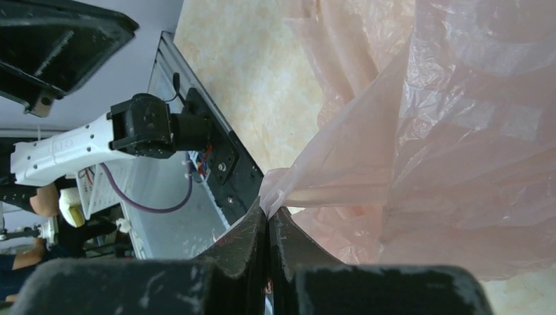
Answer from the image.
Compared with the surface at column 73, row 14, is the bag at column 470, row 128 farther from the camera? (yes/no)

Yes.

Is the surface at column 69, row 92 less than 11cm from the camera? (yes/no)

No.

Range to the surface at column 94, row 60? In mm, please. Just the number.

199

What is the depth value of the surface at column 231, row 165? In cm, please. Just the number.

47.2

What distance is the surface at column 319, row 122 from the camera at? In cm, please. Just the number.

34.2

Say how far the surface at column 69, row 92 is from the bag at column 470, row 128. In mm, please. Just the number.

301

